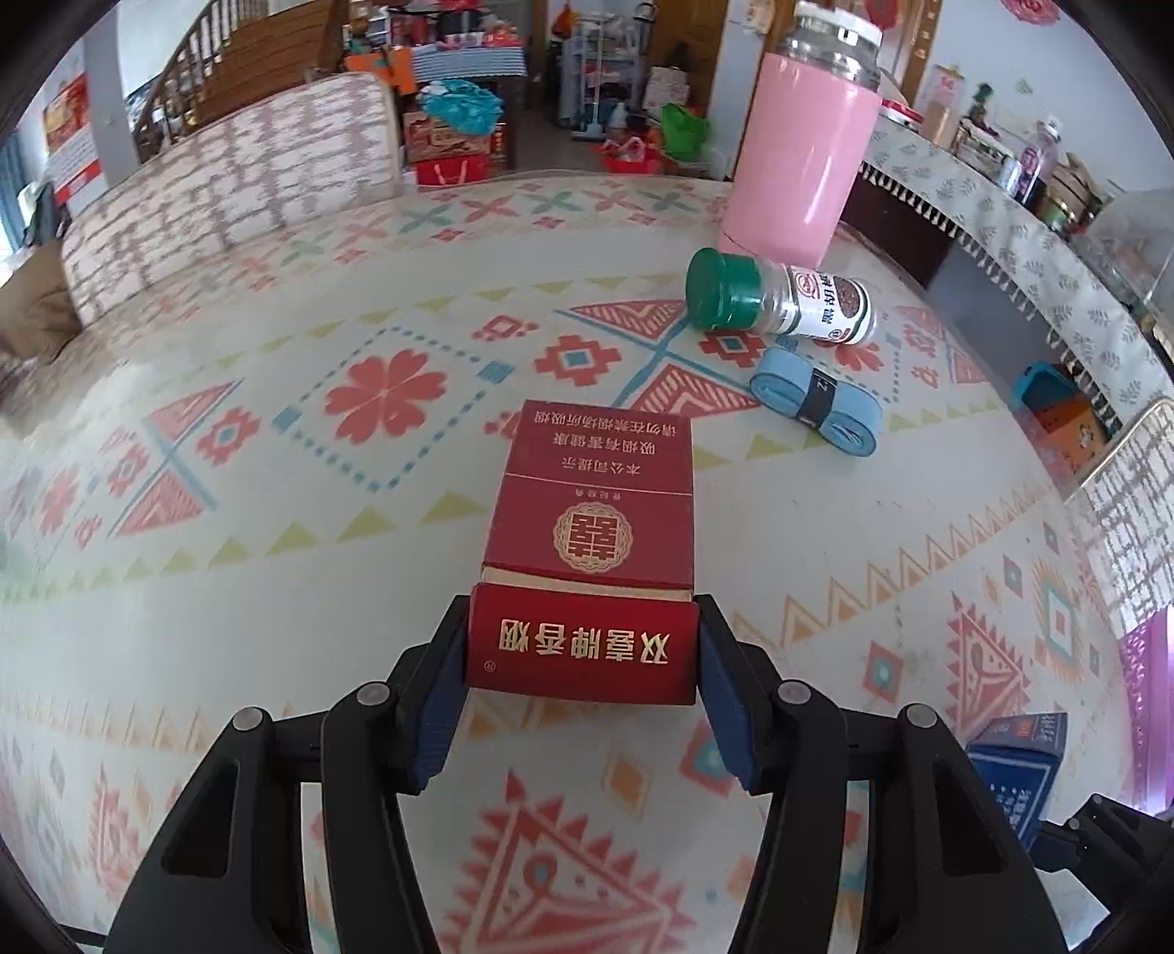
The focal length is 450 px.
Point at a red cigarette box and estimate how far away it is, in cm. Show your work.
Pixel: (588, 544)
Endpoints: (488, 544), (692, 563)
Size in the image = sqrt((692 - 488)**2 + (563 - 544)**2) = 205 px
Real size ~ 5.2 cm
Distance from the camera = focal length * real size / size in the image = 450 * 5.2 / 205 = 11.4 cm
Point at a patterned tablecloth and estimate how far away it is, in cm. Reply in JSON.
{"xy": [294, 588], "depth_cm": 12.9}
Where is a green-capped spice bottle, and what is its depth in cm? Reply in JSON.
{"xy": [778, 298], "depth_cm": 18.2}
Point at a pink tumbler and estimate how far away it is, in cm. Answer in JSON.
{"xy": [804, 140], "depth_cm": 15.9}
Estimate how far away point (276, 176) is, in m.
0.251
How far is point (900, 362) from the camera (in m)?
0.221
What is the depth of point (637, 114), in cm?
247.9
